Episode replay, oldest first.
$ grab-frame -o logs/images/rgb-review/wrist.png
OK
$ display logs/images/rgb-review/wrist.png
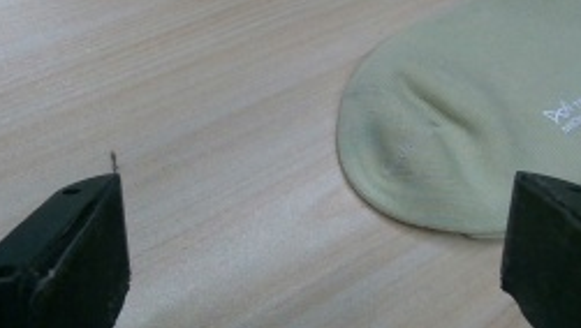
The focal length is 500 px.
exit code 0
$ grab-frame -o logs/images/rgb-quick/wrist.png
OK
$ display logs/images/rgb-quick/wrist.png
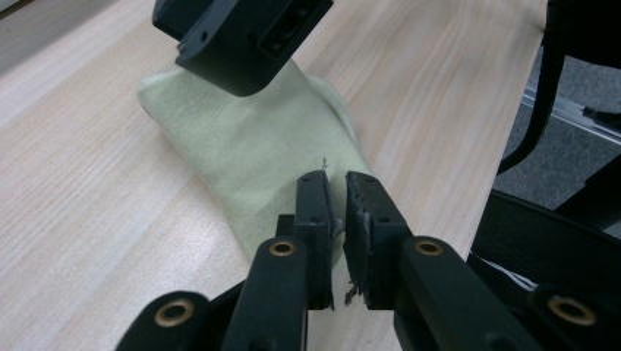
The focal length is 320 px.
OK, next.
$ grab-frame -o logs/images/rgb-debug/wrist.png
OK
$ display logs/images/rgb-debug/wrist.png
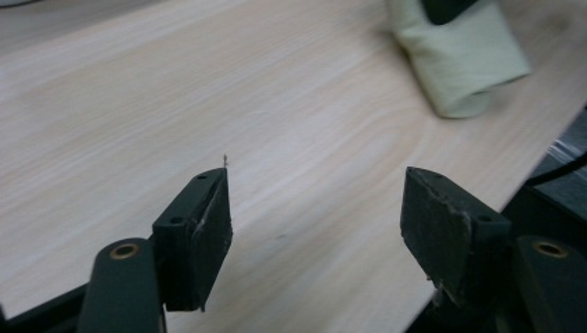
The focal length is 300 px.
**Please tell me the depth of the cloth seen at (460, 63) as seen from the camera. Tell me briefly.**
6.7 inches from the camera.

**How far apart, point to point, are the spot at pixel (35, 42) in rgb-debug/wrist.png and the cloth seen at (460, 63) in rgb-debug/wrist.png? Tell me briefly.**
Just about 9.0 inches.

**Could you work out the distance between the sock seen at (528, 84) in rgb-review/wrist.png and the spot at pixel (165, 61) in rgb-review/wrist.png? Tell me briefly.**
About 5.1 inches.

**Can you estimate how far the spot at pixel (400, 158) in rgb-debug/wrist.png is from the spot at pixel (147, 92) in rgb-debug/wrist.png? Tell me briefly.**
The distance is about 5.3 inches.

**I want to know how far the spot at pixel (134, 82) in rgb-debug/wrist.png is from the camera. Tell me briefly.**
Maybe 6.0 inches.

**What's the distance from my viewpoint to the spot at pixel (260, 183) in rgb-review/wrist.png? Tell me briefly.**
Somewhere near 5.9 inches.

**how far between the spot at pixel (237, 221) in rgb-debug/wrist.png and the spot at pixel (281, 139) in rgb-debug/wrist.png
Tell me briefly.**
roughly 1.8 inches

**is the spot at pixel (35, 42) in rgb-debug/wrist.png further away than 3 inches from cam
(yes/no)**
yes

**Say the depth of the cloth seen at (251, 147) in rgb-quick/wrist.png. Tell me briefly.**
It's about 4.6 inches away.

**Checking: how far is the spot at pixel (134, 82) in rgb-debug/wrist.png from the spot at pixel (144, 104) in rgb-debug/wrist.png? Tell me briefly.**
I'd say 0.6 inches.

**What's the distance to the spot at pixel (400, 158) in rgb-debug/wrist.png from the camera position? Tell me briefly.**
Close to 6.1 inches.

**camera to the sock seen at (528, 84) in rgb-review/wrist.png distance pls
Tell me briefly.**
It's 7.3 inches away.

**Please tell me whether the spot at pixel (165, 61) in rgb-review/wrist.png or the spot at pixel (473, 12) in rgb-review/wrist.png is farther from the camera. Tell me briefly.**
The spot at pixel (473, 12) in rgb-review/wrist.png, it's more distant.

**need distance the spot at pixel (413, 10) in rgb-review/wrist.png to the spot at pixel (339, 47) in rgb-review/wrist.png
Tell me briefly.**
I'd say 1.5 inches.

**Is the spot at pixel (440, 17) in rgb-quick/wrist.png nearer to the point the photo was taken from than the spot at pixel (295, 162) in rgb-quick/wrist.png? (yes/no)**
no

